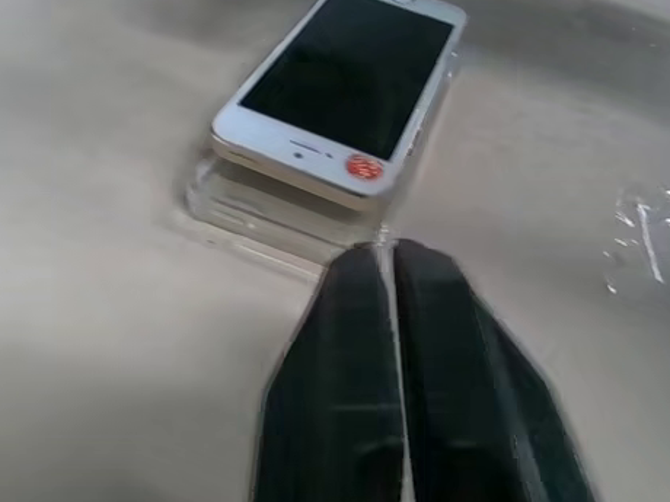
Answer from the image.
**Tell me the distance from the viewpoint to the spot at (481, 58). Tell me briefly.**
0.229m from the camera.

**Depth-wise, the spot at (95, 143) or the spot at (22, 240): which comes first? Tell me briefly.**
It looks like the spot at (22, 240) is nearer.

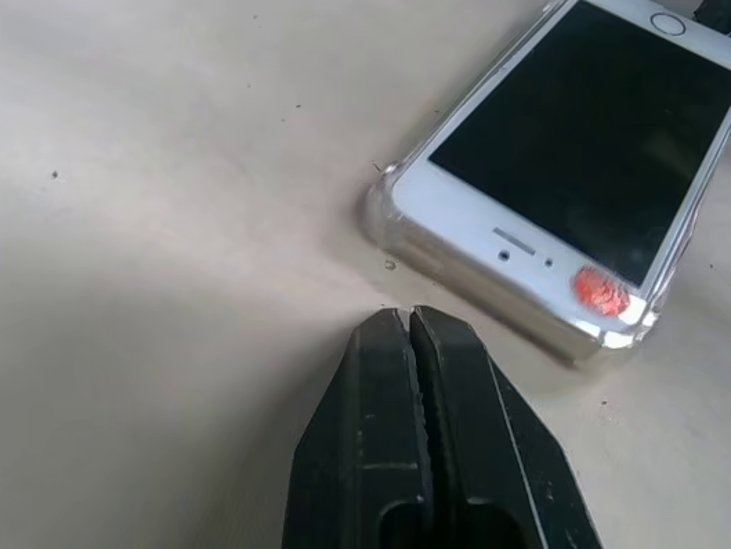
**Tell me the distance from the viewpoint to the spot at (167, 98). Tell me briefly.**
0.121m from the camera.

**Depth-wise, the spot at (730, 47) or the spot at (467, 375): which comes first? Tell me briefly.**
It looks like the spot at (467, 375) is nearer.

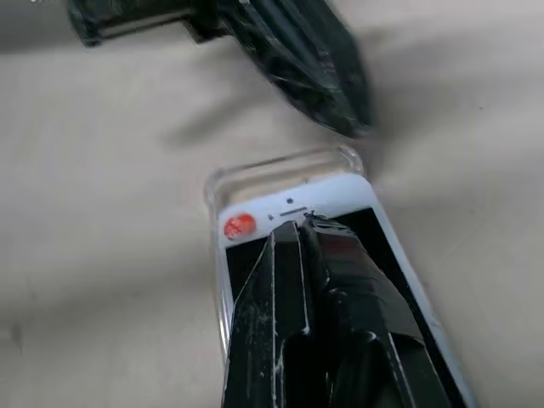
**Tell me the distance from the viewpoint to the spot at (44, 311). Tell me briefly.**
0.105m from the camera.

